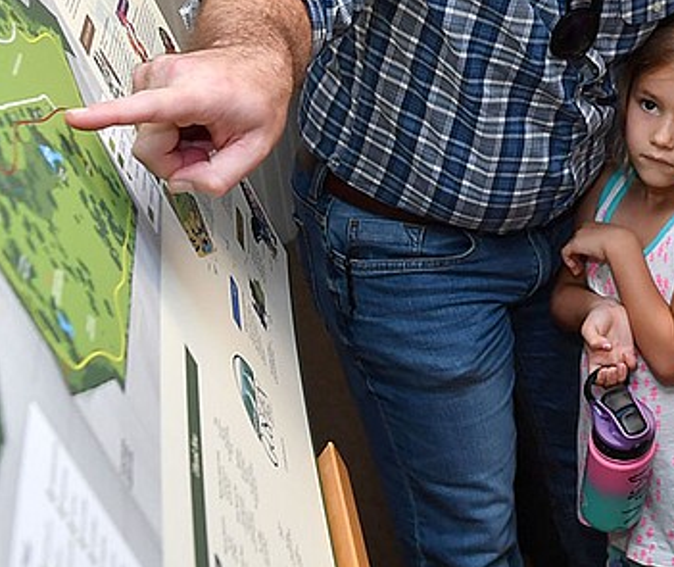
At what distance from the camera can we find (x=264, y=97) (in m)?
0.98

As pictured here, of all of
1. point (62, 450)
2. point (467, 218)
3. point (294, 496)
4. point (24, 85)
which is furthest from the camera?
point (467, 218)

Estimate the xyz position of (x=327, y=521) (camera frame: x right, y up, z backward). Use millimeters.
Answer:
(-8, -209, -1269)

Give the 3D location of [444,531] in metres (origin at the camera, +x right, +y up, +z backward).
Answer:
(0.14, -0.31, -1.81)

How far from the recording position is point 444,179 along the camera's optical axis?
166cm

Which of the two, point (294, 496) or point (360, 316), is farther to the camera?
point (360, 316)

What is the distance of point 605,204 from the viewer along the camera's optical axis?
183 centimetres

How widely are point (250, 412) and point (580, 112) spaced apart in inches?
29.7

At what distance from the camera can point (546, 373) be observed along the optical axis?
198 centimetres

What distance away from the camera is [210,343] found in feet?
3.47

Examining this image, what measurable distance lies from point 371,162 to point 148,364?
0.88m

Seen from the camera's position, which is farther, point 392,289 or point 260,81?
point 392,289

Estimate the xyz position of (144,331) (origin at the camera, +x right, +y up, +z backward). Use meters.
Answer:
(-0.12, -0.03, -0.88)

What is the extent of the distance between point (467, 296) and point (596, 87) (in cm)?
30

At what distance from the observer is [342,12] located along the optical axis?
4.12 ft

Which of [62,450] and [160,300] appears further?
[160,300]

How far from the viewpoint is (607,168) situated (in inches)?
72.9

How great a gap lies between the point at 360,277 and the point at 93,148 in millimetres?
801

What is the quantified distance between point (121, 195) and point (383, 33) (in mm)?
711

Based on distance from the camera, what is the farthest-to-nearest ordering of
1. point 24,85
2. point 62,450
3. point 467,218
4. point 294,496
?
point 467,218 → point 294,496 → point 24,85 → point 62,450

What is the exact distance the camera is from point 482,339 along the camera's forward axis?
69.4 inches

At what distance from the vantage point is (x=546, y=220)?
5.92ft

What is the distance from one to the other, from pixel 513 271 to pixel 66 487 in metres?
1.24
